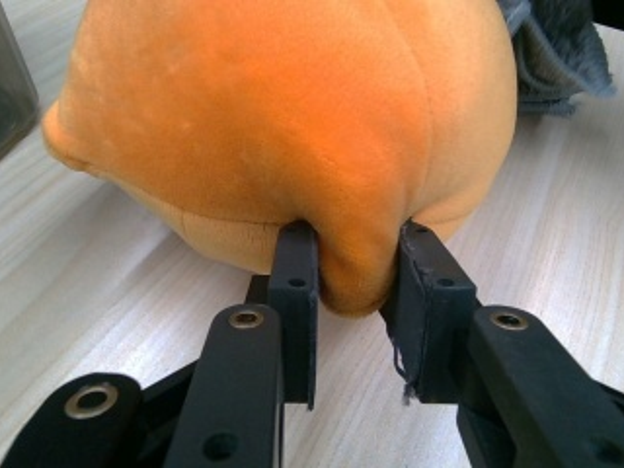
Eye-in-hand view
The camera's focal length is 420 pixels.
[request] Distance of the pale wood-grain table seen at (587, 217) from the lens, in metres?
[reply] 0.186
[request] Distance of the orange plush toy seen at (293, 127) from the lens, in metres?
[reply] 0.094
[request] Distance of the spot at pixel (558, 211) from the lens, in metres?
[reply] 0.187
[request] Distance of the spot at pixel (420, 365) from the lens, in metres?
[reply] 0.079
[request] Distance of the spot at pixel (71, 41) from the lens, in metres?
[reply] 0.244
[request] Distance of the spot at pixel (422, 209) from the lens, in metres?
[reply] 0.105
